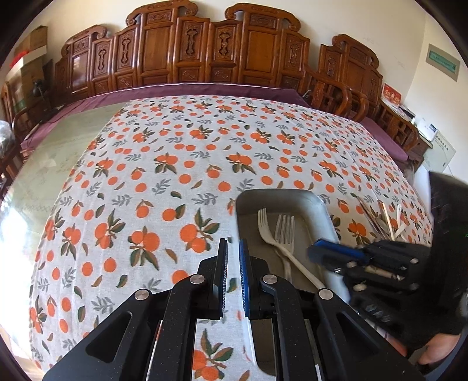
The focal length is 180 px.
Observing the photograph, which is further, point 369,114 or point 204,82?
point 369,114

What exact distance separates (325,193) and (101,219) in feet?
1.285

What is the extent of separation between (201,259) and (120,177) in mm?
213

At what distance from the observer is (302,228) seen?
0.825ft

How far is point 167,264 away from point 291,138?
1.271ft

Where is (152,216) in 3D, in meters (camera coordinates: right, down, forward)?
(-0.118, 0.024, 0.242)

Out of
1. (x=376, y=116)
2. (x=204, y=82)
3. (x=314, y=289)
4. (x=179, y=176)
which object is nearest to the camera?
(x=314, y=289)

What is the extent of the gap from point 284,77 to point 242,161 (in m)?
1.088

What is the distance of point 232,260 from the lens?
8.55 inches

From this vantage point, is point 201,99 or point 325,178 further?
point 201,99

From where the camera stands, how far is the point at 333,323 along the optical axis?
0.048 metres

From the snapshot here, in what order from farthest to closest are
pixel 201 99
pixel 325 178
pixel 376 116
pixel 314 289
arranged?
1. pixel 376 116
2. pixel 201 99
3. pixel 325 178
4. pixel 314 289

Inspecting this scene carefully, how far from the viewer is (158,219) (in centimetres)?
24.0

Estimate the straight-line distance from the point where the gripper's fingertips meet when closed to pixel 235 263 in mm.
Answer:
95

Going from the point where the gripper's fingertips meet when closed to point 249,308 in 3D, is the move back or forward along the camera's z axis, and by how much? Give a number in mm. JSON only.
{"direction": "back", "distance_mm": 64}

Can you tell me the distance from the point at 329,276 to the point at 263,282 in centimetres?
17.2

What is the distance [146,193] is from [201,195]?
91mm

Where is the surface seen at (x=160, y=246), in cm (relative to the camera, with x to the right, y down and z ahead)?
(-9.6, 6.1, 21.6)

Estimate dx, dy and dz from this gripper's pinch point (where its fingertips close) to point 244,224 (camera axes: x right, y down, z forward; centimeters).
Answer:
(1.5, 0.0, 11.3)

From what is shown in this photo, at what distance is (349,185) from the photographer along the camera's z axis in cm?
33.5

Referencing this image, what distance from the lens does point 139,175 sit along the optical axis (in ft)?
0.939

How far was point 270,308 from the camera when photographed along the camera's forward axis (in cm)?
6.6

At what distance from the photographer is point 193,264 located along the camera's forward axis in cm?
20.7

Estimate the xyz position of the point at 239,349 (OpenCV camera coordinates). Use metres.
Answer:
(0.007, 0.165, 0.148)

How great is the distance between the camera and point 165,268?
199 mm

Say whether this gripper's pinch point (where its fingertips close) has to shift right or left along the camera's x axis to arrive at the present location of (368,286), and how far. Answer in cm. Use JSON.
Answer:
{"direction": "right", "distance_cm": 9.8}

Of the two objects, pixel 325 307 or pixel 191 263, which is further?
pixel 191 263
